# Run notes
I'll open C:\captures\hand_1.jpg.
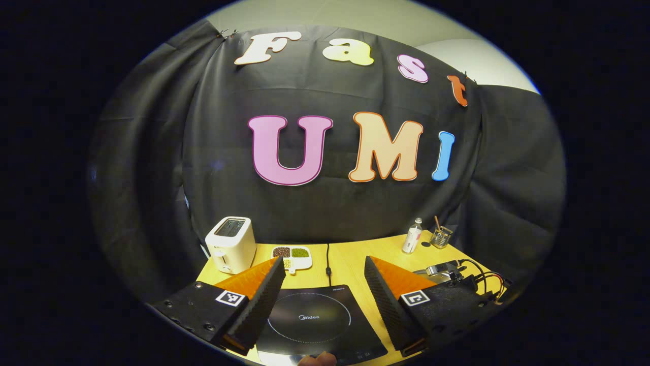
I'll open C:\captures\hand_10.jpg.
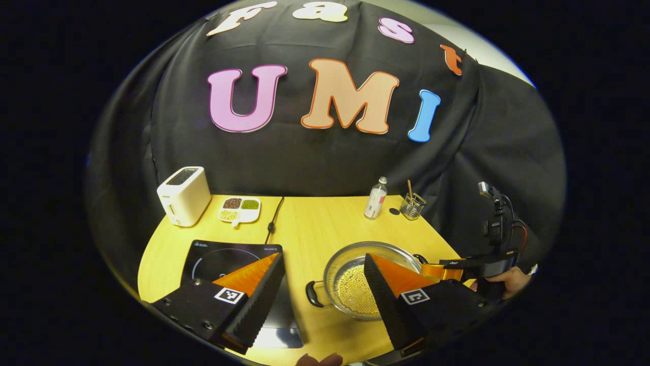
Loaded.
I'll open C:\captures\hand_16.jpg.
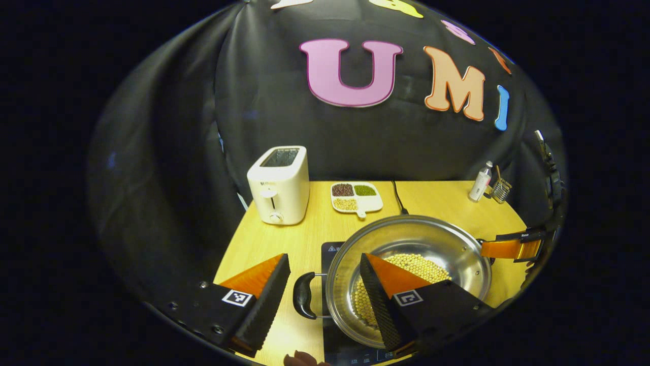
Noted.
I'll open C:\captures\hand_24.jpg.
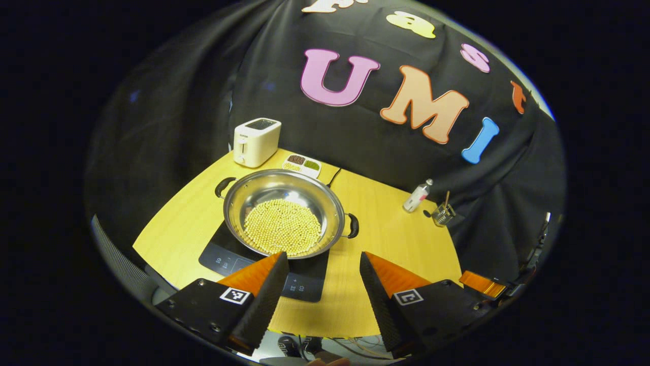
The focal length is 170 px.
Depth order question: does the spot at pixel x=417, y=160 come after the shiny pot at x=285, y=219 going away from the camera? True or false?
true
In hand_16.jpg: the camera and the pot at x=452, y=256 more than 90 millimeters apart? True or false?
true
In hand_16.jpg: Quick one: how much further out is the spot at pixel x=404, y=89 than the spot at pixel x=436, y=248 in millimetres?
136 millimeters
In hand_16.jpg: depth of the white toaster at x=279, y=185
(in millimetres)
337 millimeters
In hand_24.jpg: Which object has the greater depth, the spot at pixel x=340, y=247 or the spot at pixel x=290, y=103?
the spot at pixel x=290, y=103
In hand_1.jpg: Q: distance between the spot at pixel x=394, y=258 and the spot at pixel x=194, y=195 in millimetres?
902 millimeters
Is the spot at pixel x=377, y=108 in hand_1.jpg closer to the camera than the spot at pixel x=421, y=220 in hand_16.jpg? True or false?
false
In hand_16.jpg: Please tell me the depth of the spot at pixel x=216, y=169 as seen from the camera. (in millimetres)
489 millimeters
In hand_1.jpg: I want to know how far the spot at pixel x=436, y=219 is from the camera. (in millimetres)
659 millimeters
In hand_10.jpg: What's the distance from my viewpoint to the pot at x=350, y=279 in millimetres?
325 millimeters
